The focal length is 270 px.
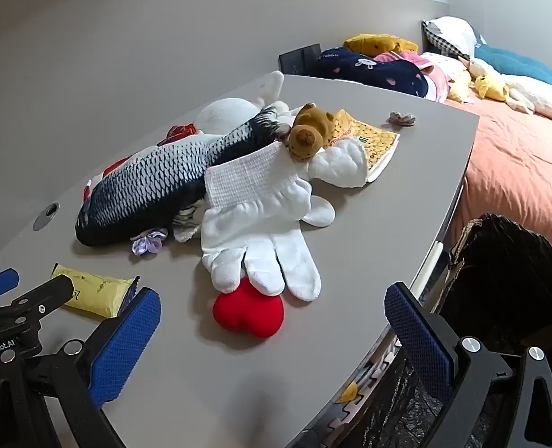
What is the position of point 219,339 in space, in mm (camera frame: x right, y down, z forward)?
(-39, 82, 177)

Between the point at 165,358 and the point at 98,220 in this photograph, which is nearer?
the point at 165,358

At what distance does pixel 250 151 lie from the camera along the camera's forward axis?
234 mm

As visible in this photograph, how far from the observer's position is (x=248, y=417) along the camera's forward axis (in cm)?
13.7

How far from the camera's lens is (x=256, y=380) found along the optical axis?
0.154m

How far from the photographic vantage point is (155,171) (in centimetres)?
22.6

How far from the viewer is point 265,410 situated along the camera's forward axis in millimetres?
139

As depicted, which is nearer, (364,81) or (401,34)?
(364,81)

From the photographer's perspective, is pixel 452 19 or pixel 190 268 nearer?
pixel 190 268

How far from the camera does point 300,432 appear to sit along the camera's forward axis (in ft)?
0.415

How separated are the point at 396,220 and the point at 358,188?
53 mm

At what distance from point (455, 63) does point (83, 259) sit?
1.806 metres

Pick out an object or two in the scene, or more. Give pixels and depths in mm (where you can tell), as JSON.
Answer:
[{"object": "red heart", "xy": [248, 313], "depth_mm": 165}, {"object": "white glove", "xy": [259, 233], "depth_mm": 224}, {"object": "little brown bear", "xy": [308, 133], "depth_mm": 192}, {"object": "yellow booklet", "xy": [374, 137], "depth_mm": 292}, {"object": "black bag", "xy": [530, 295]}]

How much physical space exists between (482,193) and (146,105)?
35.24 inches

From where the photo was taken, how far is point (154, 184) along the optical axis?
0.733ft

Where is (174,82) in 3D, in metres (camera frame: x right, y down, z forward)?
(-0.199, -0.275, 0.456)

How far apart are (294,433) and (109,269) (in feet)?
0.741

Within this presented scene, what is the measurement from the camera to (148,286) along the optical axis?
218mm
